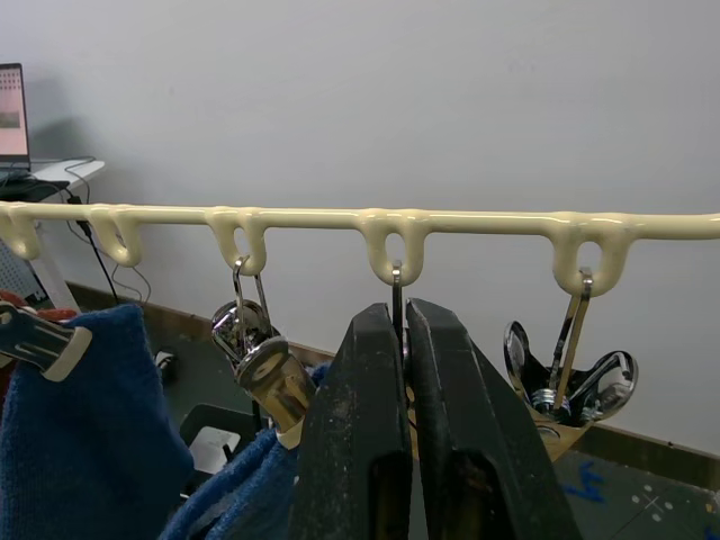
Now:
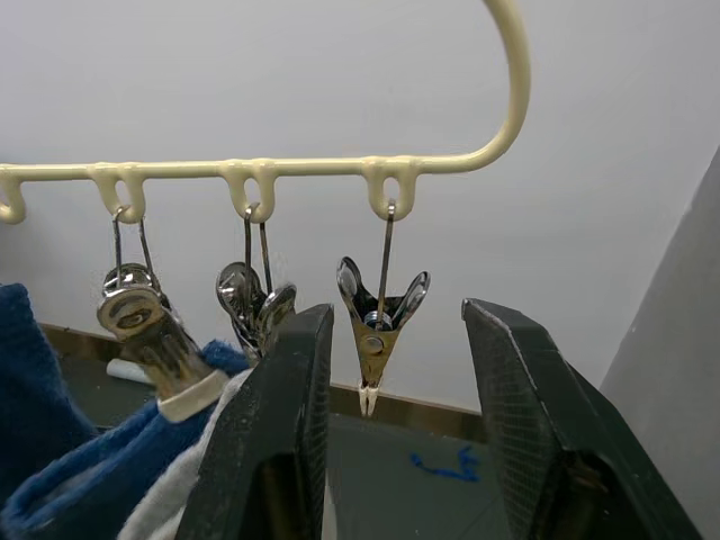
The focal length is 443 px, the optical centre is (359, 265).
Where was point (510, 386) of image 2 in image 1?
on the gripper
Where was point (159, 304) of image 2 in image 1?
moved
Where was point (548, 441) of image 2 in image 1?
on the gripper
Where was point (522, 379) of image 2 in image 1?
on the gripper
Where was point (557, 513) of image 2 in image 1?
on the gripper
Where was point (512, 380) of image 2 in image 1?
on the gripper
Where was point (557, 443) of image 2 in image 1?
on the gripper
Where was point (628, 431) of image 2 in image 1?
on the gripper
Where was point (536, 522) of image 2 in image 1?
on the gripper
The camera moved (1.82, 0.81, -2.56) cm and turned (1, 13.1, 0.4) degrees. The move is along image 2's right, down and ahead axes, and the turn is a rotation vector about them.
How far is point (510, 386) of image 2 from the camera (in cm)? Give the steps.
In image 1: it moves with the camera, so can't triangulate
Depth ≈ 7.8 cm
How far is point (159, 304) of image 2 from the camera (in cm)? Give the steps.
In image 1: it moved, so can't triangulate
Depth ≈ 14.6 cm
